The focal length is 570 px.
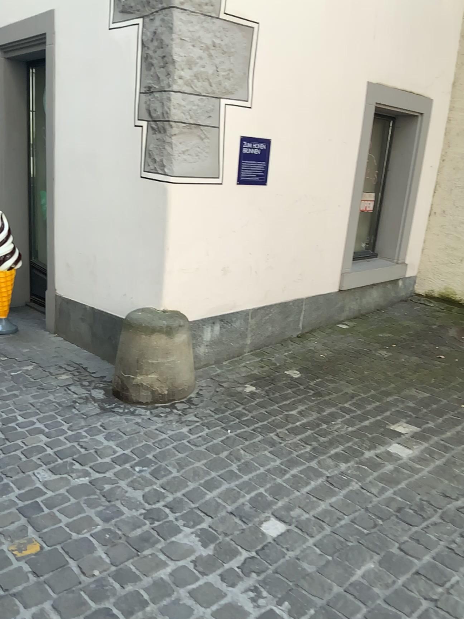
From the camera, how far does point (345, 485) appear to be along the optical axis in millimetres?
2399

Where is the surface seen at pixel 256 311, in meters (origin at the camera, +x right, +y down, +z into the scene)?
(0.17, 0.01, 3.92)

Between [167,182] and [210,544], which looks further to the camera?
[167,182]

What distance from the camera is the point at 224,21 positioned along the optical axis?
10.2 ft

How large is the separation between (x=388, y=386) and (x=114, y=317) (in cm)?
178

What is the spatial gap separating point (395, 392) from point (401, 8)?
3.00m

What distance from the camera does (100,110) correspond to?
3586 millimetres

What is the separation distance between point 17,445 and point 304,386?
5.37 ft

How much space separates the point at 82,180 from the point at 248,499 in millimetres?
2568

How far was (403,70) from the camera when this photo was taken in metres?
4.60

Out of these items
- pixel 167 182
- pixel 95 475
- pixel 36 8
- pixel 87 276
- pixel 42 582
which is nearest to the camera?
pixel 42 582

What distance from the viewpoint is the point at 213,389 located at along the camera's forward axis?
3345 mm

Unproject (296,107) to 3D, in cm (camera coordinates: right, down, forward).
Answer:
(42, -130, 368)

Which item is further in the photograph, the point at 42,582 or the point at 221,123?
the point at 221,123

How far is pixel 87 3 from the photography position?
11.9 ft

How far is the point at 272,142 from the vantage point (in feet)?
11.8

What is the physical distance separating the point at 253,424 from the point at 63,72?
108 inches

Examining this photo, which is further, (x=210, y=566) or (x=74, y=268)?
(x=74, y=268)

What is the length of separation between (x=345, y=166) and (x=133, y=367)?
221cm

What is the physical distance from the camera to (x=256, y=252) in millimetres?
3769

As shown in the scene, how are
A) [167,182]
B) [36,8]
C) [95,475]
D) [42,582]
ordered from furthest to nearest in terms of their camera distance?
[36,8], [167,182], [95,475], [42,582]

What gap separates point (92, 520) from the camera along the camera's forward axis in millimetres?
2141

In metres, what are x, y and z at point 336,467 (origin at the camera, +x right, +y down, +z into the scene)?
(0.47, 0.70, 2.54)
